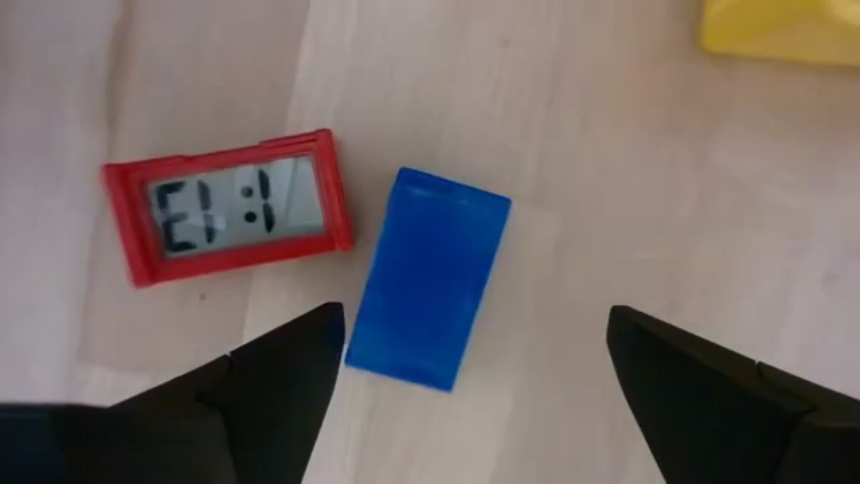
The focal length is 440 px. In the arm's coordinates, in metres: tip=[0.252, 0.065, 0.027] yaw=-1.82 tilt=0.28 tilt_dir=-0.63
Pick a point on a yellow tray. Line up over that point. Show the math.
Yellow tray: pixel (745, 31)
Spot straight below the gripper: (460, 304)
Error right in the image ≈ 0.085 m
Error up in the image ≈ 0.079 m
Image right, in the arm's axes = (cos(yaw), sin(yaw)) = (cos(-1.82), sin(-1.82)) = (-0.247, -0.969)
Image up, in the arm's axes = (-sin(yaw), cos(yaw)) = (0.969, -0.247)
Move = error right × image right + error up × image up = 0.085 × (-0.247, -0.969) + 0.079 × (0.969, -0.247) = (0.056, -0.102) m
Target = tip + move = (0.252, 0.065) + (0.056, -0.102) = (0.308, -0.037) m
Distance to move = √(0.056² + (-0.102)²) = 0.116 m
Lined up before the move (within 0.02 m)? 0.116 ≥ 0.02, so no
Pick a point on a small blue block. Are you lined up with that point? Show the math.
Small blue block: pixel (446, 217)
Spot straight below the gripper: (460, 304)
Error right in the image ≈ -0.004 m
Error up in the image ≈ 0.026 m
Image right, in the arm's axes = (cos(yaw), sin(yaw)) = (cos(-1.82), sin(-1.82)) = (-0.247, -0.969)
Image up, in the arm's axes = (-sin(yaw), cos(yaw)) = (0.969, -0.247)
Move = error right × image right + error up × image up = -0.004 × (-0.247, -0.969) + 0.026 × (0.969, -0.247) = (0.026, -0.003) m
Target = tip + move = (0.252, 0.065) + (0.026, -0.003) = (0.278, 0.062) m
Distance to move = √(0.026² + (-0.003)²) = 0.026 m
Lined up (within 0.02 m)? 0.026 ≥ 0.02, so no
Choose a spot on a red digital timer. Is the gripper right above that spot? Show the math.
Red digital timer: pixel (222, 210)
Spot straight below the gripper: (460, 304)
Error right in the image ≈ -0.068 m
Error up in the image ≈ 0.028 m
Image right, in the arm's axes = (cos(yaw), sin(yaw)) = (cos(-1.82), sin(-1.82)) = (-0.247, -0.969)
Image up, in the arm's axes = (-sin(yaw), cos(yaw)) = (0.969, -0.247)
Move = error right × image right + error up × image up = -0.068 × (-0.247, -0.969) + 0.028 × (0.969, -0.247) = (0.044, 0.059) m
Target = tip + move = (0.252, 0.065) + (0.044, 0.059) = (0.296, 0.124) m
Distance to move = √(0.044² + 0.059²) = 0.074 m
Lined up (within 0.02 m)? 0.074 ≥ 0.02, so no
